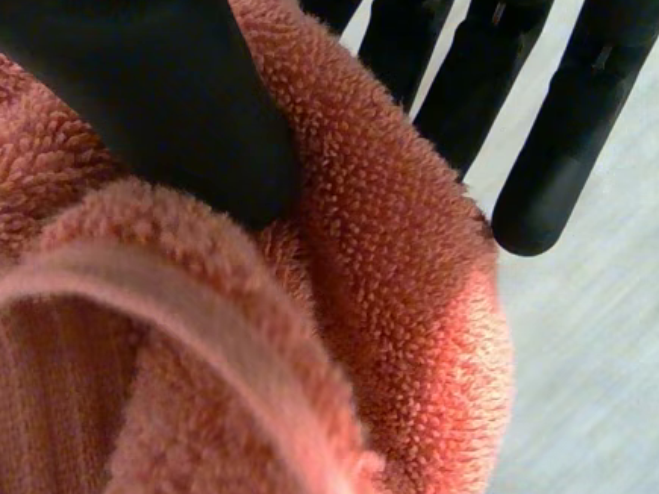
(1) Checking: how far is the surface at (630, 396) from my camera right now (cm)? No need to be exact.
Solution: roughly 51 cm
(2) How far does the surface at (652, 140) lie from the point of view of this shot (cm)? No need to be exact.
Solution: roughly 53 cm
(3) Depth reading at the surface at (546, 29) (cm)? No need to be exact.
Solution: roughly 57 cm
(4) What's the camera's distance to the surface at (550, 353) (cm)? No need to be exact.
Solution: roughly 53 cm
